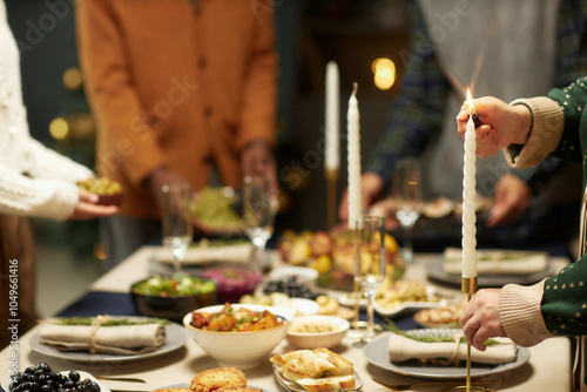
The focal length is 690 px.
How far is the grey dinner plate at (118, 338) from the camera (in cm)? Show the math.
Edge pixels: (31, 339), (188, 338)
Physical size: about 29.8 cm
Size in pixels = sqrt((188 - 31)^2 + (339 - 338)^2) = 157 px
Depth = focal length * physical size / size in pixels = 690 * 29.8 / 157 = 131.0 cm
